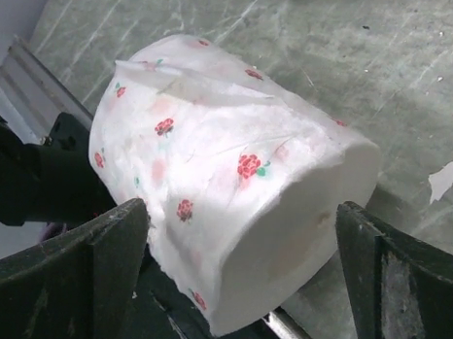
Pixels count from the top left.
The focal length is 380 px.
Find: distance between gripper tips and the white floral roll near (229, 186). 1.3 cm from the fingertips.
